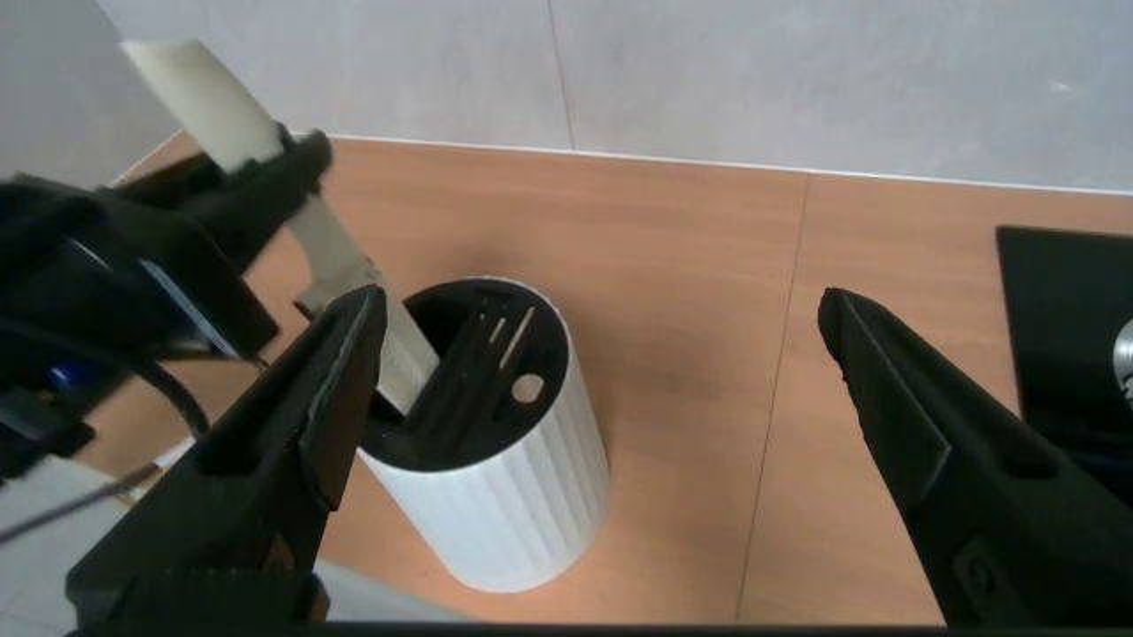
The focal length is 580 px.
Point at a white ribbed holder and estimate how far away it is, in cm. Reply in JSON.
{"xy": [505, 514], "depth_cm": 36.5}
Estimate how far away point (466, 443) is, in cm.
33.4
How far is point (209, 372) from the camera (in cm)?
65.2
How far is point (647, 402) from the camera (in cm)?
55.8
